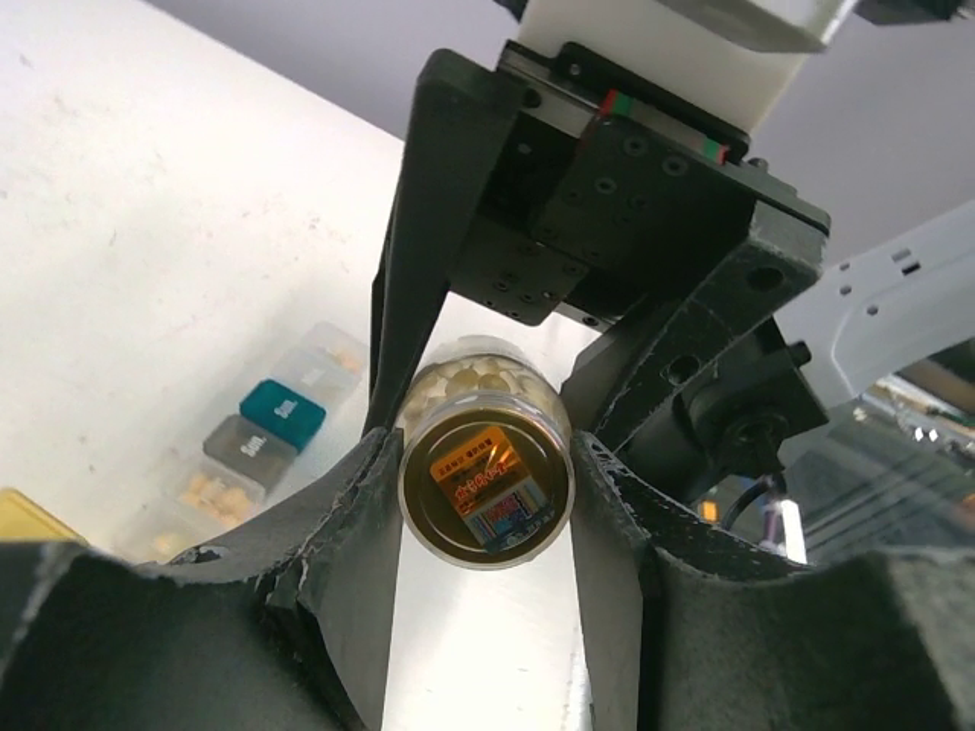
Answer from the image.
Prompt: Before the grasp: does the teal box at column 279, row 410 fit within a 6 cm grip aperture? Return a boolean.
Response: true

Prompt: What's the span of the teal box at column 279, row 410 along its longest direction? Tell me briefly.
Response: It comes to about 3.9 cm.

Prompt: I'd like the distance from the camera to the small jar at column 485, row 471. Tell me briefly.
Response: The small jar at column 485, row 471 sits about 13.3 cm away.

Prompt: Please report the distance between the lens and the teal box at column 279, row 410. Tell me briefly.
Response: Approximately 31.0 cm.

